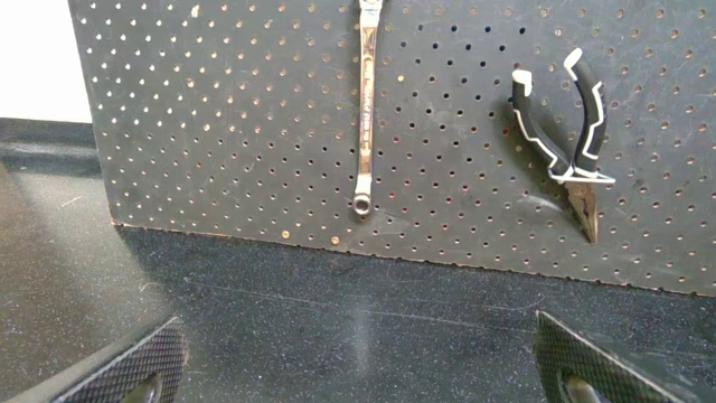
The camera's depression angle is 30°.
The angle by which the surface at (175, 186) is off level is 80°.
